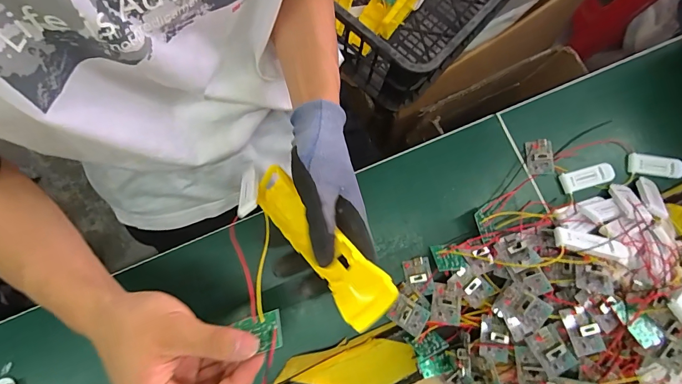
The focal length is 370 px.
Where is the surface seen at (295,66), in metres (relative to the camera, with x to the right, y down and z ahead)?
(-0.045, -0.123, 0.359)

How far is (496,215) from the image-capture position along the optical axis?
15.21 inches

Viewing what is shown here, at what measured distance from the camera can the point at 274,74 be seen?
1.424 ft

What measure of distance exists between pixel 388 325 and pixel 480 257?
11.0 cm

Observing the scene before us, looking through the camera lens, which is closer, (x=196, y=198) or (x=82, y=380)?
(x=82, y=380)

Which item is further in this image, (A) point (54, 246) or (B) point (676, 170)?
(B) point (676, 170)

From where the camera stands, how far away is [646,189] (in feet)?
1.277

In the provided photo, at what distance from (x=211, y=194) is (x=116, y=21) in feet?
0.860

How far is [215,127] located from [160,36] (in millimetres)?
127

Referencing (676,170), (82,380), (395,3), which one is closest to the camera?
(82,380)

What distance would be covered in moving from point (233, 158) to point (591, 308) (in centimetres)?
39.5

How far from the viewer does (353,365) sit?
0.342 metres

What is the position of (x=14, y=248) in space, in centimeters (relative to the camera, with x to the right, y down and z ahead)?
(-25.1, 4.3, 27.6)

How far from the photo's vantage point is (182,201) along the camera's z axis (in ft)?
1.580

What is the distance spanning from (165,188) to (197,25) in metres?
0.213

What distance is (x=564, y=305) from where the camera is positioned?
311 millimetres

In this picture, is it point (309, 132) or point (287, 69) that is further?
point (287, 69)

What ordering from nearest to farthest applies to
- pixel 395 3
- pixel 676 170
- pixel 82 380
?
pixel 82 380 < pixel 676 170 < pixel 395 3

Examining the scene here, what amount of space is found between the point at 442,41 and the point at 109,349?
2.134 feet

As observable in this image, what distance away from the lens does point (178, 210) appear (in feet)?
1.604

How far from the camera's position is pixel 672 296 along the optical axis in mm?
302

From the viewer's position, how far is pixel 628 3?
0.982 metres

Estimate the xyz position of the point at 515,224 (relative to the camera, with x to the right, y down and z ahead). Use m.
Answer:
(0.179, 0.033, 0.380)
